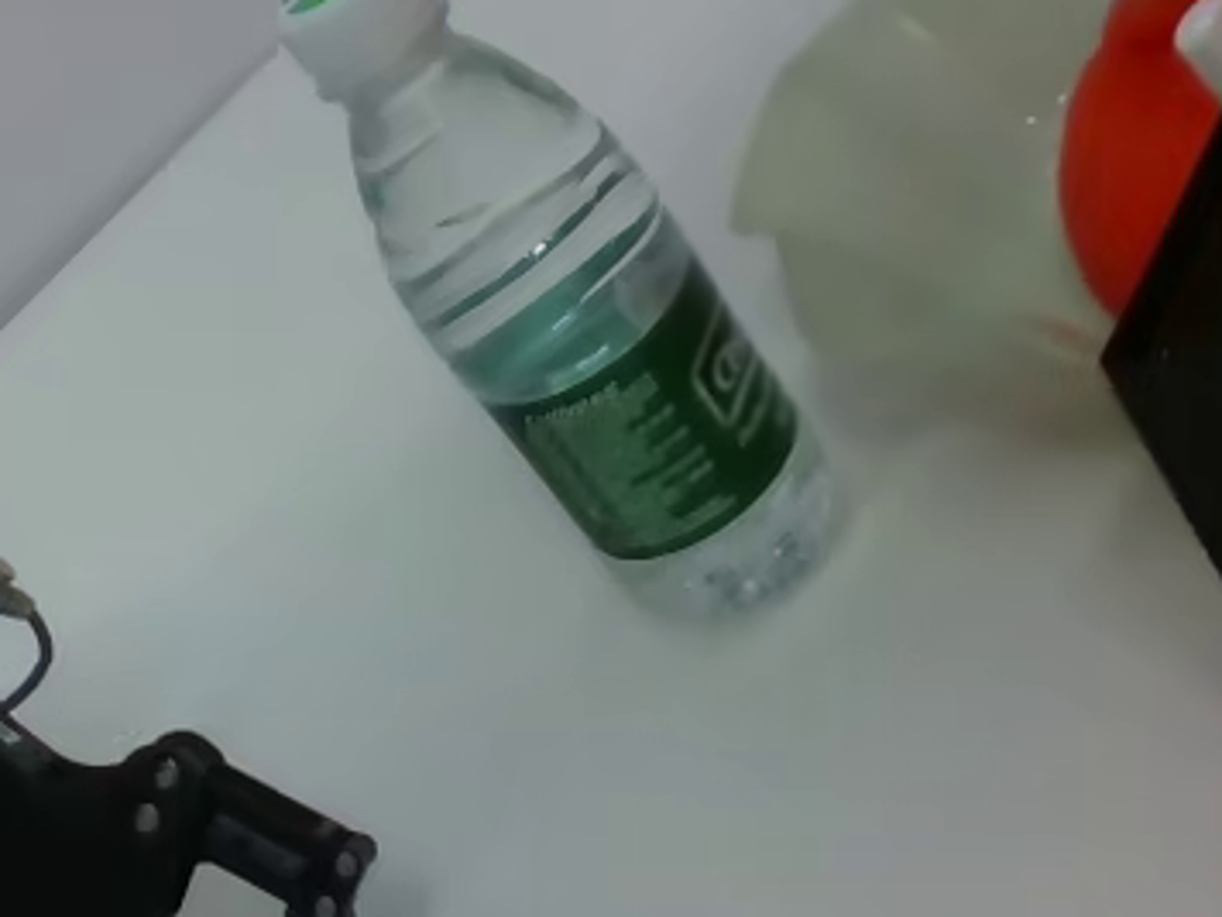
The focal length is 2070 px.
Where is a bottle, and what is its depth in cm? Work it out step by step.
Location: (544, 269)
Endpoints: (447, 363), (653, 197)
Apparent size = √((653 - 447)² + (363 - 197)²) = 265 px
Physical size ≈ 5.7 cm
Distance = focal length · physical size / apparent size = 2070 · 5.7 / 265 = 44.5 cm
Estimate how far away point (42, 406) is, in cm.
84.3
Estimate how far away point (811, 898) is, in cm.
42.4
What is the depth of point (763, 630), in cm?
48.8
